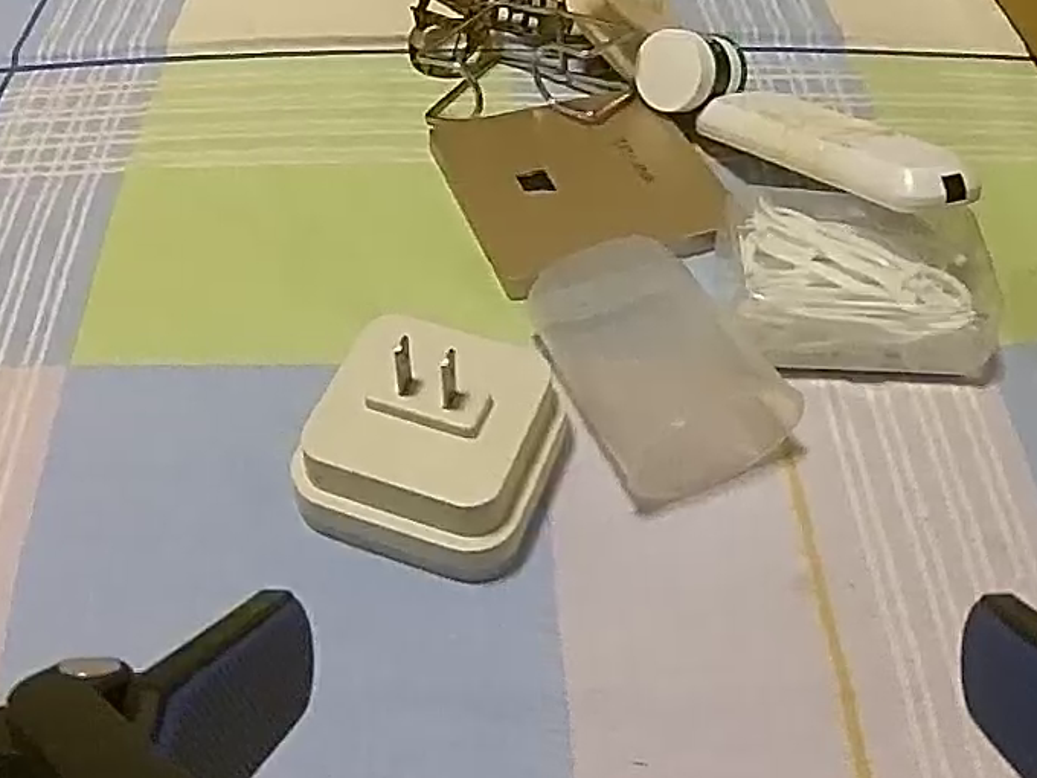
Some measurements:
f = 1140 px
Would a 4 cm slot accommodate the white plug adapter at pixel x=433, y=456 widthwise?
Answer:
No.
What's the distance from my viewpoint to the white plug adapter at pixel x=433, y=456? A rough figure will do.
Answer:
Looks like 28 cm.
